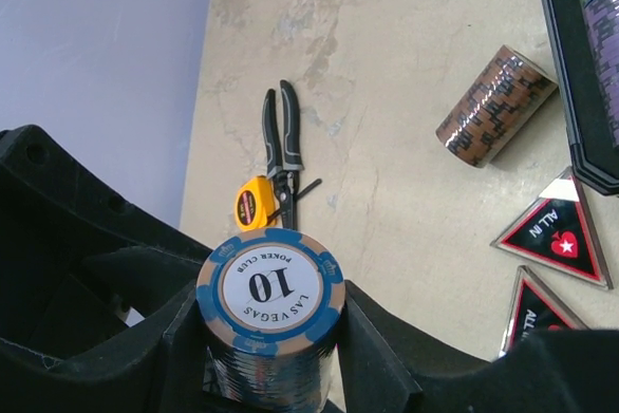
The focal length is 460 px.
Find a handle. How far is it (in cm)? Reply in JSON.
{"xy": [292, 104], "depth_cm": 48.9}
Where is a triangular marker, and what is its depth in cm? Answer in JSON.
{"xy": [549, 236], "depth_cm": 27.2}
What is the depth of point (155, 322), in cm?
9.9
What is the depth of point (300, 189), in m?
0.480
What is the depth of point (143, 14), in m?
0.660
